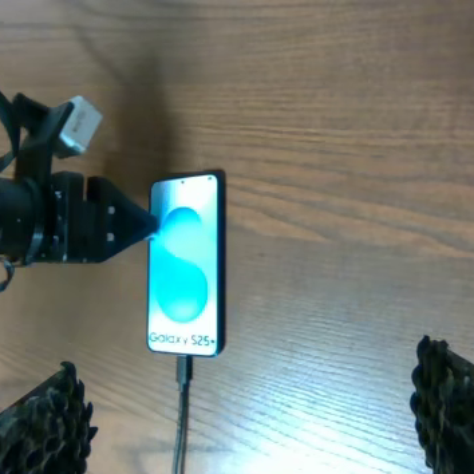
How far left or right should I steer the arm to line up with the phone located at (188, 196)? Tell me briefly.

Around 0.044 m left.

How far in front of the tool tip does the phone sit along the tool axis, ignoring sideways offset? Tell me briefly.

About 0.297 m, forward only.

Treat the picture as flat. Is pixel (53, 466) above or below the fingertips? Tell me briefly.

In the picture, pixel (53, 466) is below the fingertips.

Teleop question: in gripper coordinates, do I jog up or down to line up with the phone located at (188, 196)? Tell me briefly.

It's down.

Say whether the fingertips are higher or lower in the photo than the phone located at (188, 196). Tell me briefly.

In the photo, the fingertips appear lower than the phone located at (188, 196).

